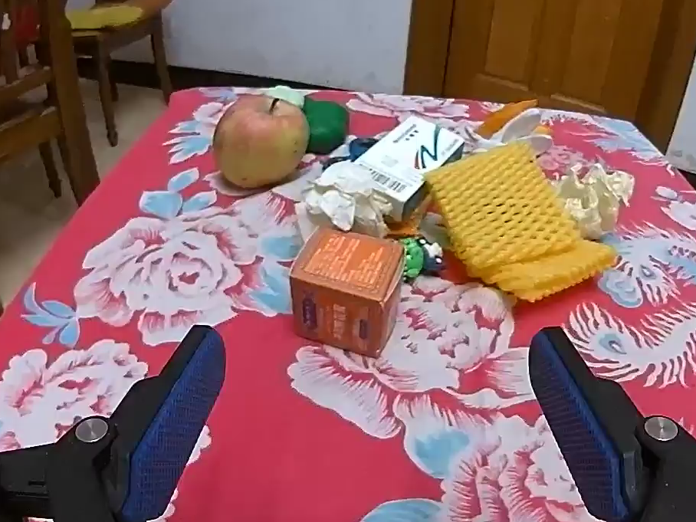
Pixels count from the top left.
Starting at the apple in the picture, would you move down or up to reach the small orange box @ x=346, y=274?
down
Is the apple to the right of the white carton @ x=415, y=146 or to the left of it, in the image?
left
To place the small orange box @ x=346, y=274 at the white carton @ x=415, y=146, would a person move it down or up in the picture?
up
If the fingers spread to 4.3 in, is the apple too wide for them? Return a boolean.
False
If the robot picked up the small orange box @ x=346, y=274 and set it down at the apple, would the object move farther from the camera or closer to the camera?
farther
